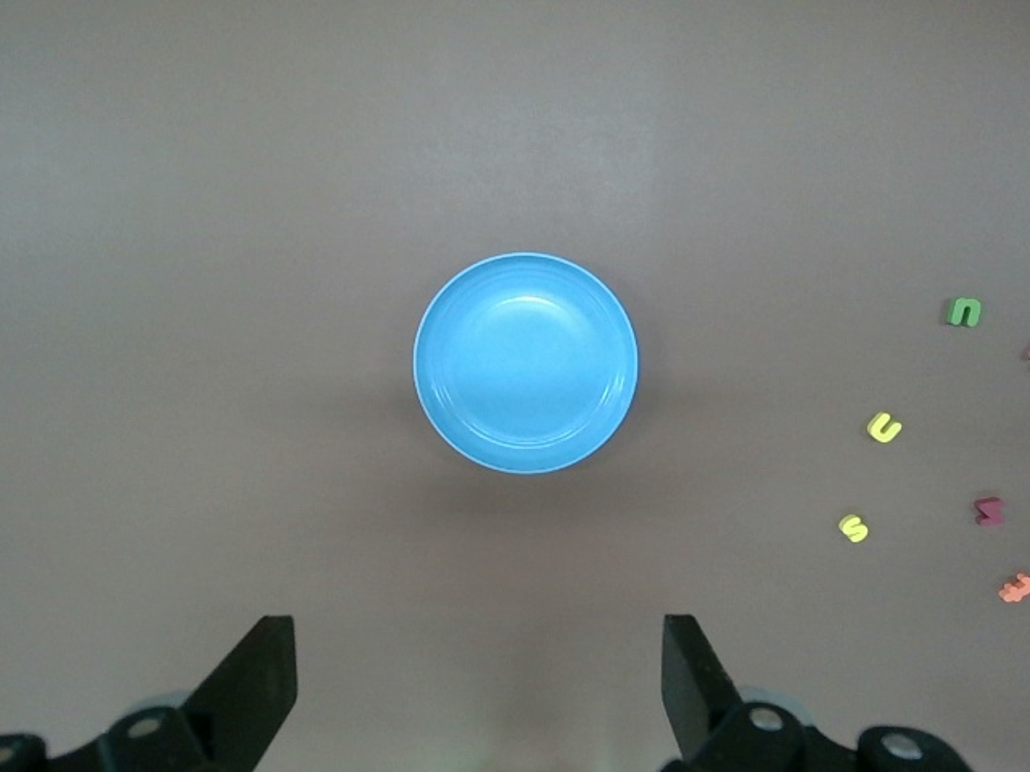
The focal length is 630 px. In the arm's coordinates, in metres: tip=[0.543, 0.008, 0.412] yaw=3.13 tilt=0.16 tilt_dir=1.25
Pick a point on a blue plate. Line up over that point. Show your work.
Blue plate: pixel (523, 341)
Going straight down, the gripper lands at: (529, 353)
Gap right in the picture ≈ -0.005 m
Gap up in the picture ≈ 0.011 m
Picture right, in the arm's axes = (cos(yaw), sin(yaw)) = (cos(3.13), sin(3.13)) = (-1.000, 0.012)
Picture up, in the arm's axes = (-sin(yaw), cos(yaw)) = (-0.012, -1.000)
Move = gap right · picture right + gap up · picture up = -0.005 · (-1.000, 0.012) + 0.011 · (-0.012, -1.000) = (0.005, -0.011) m
Goal = tip + move = (0.543, 0.008) + (0.005, -0.011) = (0.548, -0.003) m
Distance to move = √(0.005² + (-0.011)²) = 0.012 m
Lined up already (within 0.02 m)? 0.012 < 0.02, so yes
